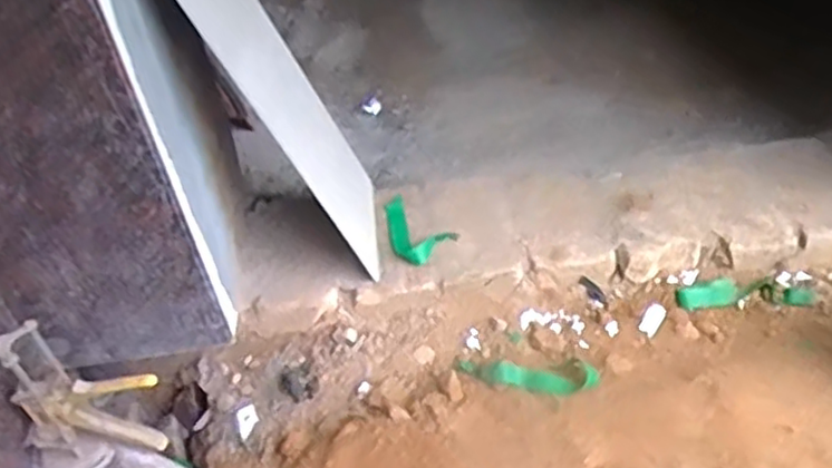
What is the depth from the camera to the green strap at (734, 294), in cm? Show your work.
Opposite edges: (675, 295), (812, 289)
Real span parallel to the image plane ~ 18.6 cm
Span in pixels = sqrt((812 - 675)**2 + (295 - 289)**2) = 137 px
Focal length ~ 790 px
Distance = focal length * real span / span in pixels = 790 * 18.6 / 137 = 107.3 cm
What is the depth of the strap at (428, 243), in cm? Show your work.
Opposite edges: (392, 197), (456, 240)
Real span parallel to the image plane ~ 11.2 cm
Span in pixels = sqrt((456 - 392)**2 + (240 - 197)**2) = 77 px
Distance = focal length * real span / span in pixels = 790 * 11.2 / 77 = 114.9 cm
